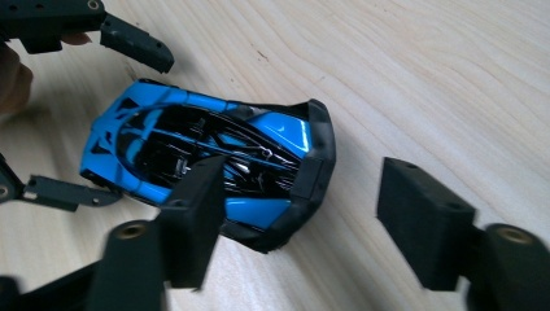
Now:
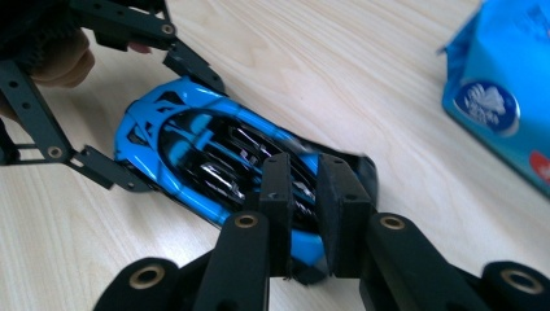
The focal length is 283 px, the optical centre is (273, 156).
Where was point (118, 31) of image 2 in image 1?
moved
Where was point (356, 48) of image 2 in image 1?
out of view
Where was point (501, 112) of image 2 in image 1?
out of view
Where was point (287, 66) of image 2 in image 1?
out of view
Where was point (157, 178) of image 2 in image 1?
moved
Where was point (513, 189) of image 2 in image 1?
out of view
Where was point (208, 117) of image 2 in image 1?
moved
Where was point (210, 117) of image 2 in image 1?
moved
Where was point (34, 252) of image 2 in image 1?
out of view
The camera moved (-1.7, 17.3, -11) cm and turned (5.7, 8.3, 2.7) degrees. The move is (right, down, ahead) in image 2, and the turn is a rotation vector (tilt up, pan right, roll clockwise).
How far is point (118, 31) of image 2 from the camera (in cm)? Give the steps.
Same point in image 1: it moved, so can't triangulate
Depth ≈ 14.8 cm
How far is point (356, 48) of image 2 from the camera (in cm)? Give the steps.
Same point in image 1: out of view, so can't triangulate
Depth ≈ 22.2 cm
